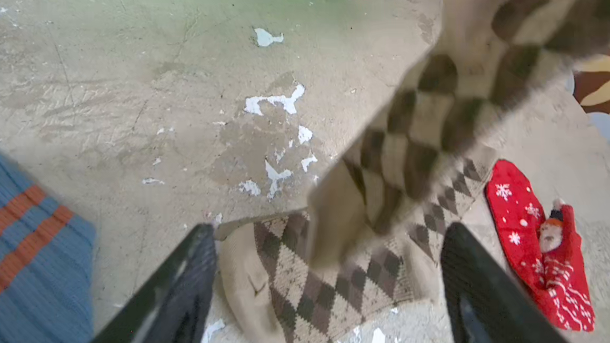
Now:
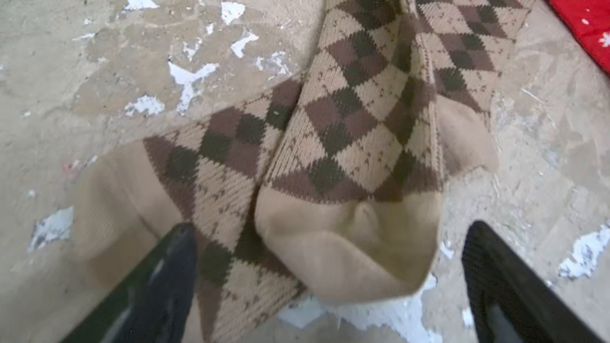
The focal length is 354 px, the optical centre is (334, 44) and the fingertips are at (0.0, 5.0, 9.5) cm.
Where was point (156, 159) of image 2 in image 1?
[258, 238]
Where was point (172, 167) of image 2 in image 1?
[266, 245]
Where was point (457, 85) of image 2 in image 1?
[424, 238]
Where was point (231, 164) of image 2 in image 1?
[298, 252]
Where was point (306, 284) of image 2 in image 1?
[335, 340]
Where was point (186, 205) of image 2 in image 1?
[271, 272]
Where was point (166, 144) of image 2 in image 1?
[264, 229]
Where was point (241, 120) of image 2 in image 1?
[305, 223]
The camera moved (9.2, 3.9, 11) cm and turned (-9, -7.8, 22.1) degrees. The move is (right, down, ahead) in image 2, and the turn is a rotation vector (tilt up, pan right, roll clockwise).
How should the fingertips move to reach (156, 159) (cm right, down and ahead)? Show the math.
In image 1: (258, 238)
Lens distortion: small
With the camera's turn undone = (258, 238) rotated by (9, 7.8, -22.1) degrees = (372, 175)
Disparity in x = 372 - 156 = 216 px
Pixels from centre = 372 - 334 = 38 px
Depth = (focal length * move right - pixels from centre * move ahead) / disparity = (354 * 9.2 - 38 * 11) / 216 = (3256.8 - 418) / 216 = 2838.8 / 216 = 13.1 cm
Right of the camera: about -6.6 cm
Down from the camera: about 4.0 cm
Offset = (right, down, depth) - fingertips = (-6.6, 4.0, 13.1) - (0.0, 5.0, 9.5) = (-6.6, -1.0, 3.6) cm
Between the fingers? no
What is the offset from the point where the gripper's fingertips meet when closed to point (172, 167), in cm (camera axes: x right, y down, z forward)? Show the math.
In image 1: (266, 245)
Lens distortion: small
With the camera's turn undone = (266, 245) rotated by (9, 7.8, -22.1) degrees = (381, 179)
Disparity in x = 381 - 172 = 209 px
Pixels from centre = 381 - 334 = 47 px
Depth = (focal length * move right - pixels from centre * move ahead) / disparity = (354 * 9.2 - 47 * 11) / 209 = (3256.8 - 517) / 209 = 2739.8 / 209 = 13.1 cm
Right of the camera: about -6.0 cm
Down from the camera: about 4.3 cm
Offset = (right, down, depth) - fingertips = (-6.0, 4.3, 13.1) - (0.0, 5.0, 9.5) = (-6.0, -0.7, 3.6) cm
Between the fingers? no
